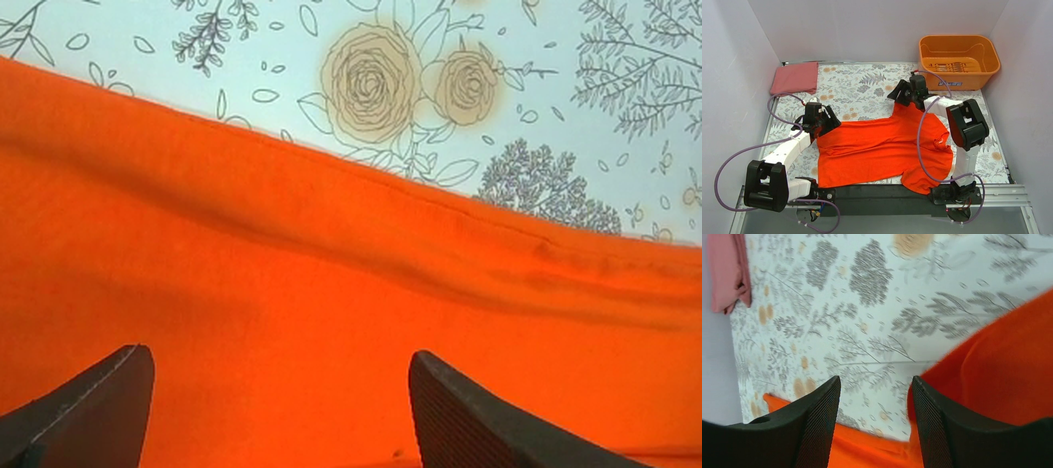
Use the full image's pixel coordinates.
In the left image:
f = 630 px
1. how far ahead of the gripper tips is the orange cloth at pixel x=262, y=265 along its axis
54 mm
